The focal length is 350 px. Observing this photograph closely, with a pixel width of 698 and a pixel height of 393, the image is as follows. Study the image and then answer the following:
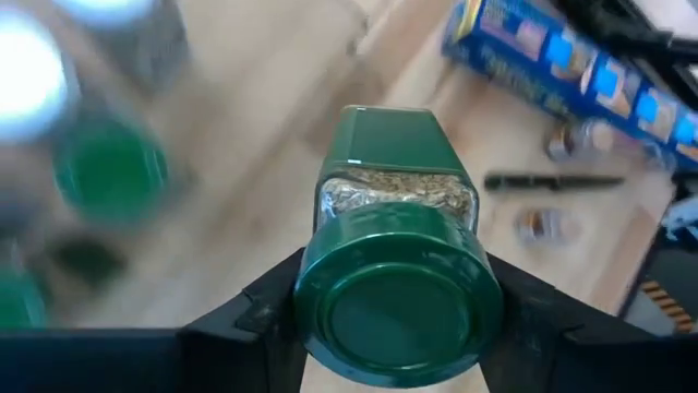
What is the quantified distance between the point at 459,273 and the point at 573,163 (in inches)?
17.43

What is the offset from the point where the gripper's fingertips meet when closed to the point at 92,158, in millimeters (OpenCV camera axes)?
(-122, -37, 41)

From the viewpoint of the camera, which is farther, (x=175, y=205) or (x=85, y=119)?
(x=175, y=205)

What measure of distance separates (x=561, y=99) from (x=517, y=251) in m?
0.174

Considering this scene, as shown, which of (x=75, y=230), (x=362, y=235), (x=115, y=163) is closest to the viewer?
(x=362, y=235)

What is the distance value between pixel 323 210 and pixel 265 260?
0.801 ft

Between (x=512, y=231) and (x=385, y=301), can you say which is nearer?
(x=385, y=301)

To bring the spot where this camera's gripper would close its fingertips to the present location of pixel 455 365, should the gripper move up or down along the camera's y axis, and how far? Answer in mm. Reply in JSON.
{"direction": "down", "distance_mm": 17}

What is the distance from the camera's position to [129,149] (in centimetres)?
15.6

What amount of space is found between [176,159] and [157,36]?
0.093 m

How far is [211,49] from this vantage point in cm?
26.3

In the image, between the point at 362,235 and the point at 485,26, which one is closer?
the point at 362,235

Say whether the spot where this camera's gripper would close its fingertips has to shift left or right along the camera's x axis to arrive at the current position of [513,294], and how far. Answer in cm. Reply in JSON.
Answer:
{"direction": "right", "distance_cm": 2.3}

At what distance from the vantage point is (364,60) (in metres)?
0.349

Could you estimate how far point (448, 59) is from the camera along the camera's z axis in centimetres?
37.8

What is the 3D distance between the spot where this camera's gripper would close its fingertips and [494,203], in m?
0.323

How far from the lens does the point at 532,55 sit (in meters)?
0.341

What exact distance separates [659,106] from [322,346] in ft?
1.617

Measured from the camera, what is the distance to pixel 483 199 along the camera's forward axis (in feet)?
1.282

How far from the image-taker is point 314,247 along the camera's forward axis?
76mm

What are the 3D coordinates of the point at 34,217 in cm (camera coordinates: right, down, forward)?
(-20.9, 1.2, 23.1)

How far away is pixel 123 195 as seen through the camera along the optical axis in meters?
0.156

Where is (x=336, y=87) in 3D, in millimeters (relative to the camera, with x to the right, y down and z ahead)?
(-14, -107, 340)

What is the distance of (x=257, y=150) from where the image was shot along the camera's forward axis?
27.5cm

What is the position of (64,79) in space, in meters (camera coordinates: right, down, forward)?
(-0.121, -0.051, 0.148)

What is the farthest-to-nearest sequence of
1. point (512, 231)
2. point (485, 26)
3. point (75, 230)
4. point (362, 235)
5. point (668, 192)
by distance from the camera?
point (668, 192)
point (512, 231)
point (485, 26)
point (75, 230)
point (362, 235)

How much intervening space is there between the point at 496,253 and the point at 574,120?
0.176m
